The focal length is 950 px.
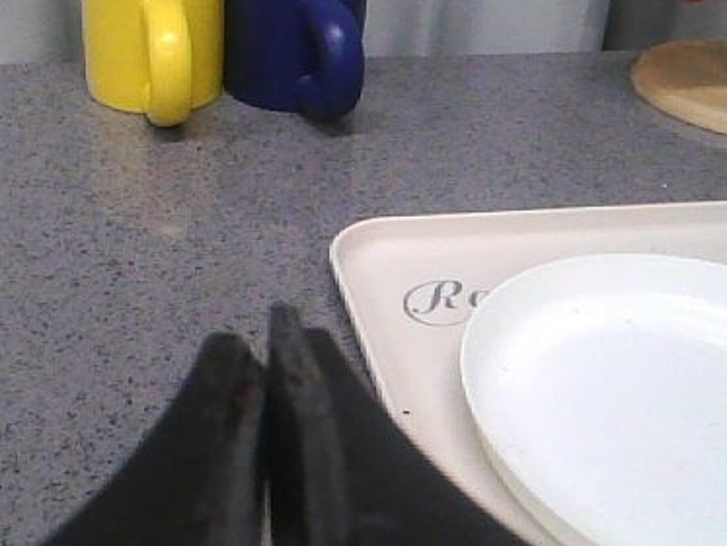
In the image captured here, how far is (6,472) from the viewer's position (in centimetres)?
32.2

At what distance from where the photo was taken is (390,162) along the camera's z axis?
539 mm

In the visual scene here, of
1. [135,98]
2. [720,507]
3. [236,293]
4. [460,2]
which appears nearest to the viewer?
[720,507]

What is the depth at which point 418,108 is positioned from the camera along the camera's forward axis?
0.606 meters

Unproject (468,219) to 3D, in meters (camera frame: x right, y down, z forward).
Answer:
(0.051, -0.026, 0.470)

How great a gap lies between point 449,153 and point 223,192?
5.44 inches

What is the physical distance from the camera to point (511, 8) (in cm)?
67.8

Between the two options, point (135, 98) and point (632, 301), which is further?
point (135, 98)

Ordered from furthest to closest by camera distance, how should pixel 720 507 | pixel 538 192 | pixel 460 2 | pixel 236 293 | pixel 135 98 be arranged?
pixel 460 2 → pixel 135 98 → pixel 538 192 → pixel 236 293 → pixel 720 507

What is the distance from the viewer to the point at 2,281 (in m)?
0.412

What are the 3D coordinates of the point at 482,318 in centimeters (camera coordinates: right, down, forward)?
(4.7, 1.8, 39.2)

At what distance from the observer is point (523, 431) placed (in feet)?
1.194

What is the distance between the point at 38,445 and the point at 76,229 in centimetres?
14.6

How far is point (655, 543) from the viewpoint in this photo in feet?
1.071

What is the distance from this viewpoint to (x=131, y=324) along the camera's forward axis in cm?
39.5

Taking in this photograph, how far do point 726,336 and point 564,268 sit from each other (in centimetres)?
6.9

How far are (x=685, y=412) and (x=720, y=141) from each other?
262mm

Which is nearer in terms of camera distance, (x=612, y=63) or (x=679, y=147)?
(x=679, y=147)

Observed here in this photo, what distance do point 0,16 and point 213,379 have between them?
0.571 meters

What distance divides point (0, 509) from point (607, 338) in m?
0.246

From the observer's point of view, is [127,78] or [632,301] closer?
[632,301]

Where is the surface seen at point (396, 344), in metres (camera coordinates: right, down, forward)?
(0.013, 0.029, 0.401)

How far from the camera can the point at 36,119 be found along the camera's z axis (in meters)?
0.548
